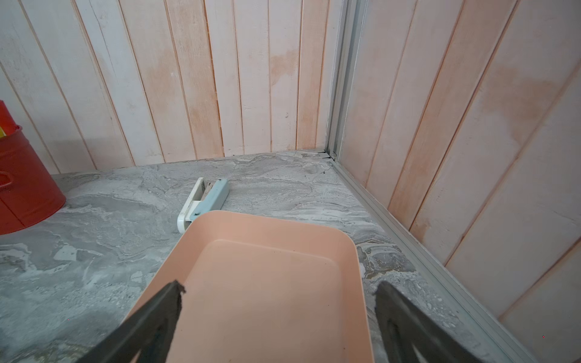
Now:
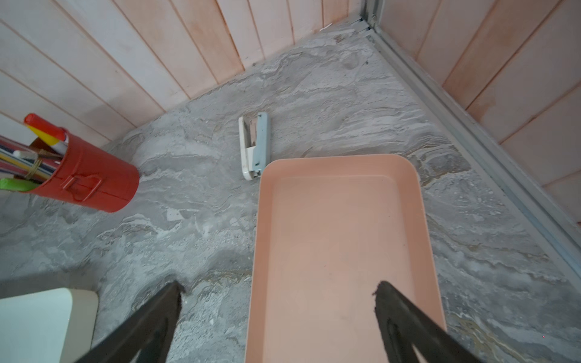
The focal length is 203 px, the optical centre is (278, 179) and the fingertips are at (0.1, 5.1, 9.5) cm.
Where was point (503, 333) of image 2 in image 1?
out of view
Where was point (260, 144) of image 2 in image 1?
[208, 199]
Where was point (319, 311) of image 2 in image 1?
out of view
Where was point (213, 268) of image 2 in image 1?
[64, 338]
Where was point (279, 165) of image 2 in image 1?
[217, 215]
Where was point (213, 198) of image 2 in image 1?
[130, 245]
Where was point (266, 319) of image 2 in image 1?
out of view
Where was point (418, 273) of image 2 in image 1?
out of view
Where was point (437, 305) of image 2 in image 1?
out of view
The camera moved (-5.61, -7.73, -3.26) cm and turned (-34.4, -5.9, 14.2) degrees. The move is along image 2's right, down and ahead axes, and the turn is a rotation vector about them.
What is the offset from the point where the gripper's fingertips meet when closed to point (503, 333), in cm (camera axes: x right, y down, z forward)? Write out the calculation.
Match in image 1: out of view, so can't triangulate
Depth ~ 20.0 cm
Right of the camera ~ 22.2 cm
Down from the camera ~ 14.1 cm
From the fingertips = (right, down, depth) - fingertips = (22.2, 14.1, 20.0) - (0.1, 5.1, 9.5) = (22.1, 9.0, 10.5) cm
Between the fingers? no
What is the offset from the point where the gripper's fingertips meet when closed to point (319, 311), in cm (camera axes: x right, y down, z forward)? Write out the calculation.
Match in image 1: out of view, so can't triangulate
Depth ~ 23.9 cm
Right of the camera ~ 4.8 cm
Down from the camera ~ 14.5 cm
From the fingertips = (right, down, depth) - fingertips = (4.8, 14.5, 23.9) - (0.1, 5.1, 9.5) = (4.7, 9.4, 14.4) cm
Between the fingers? no
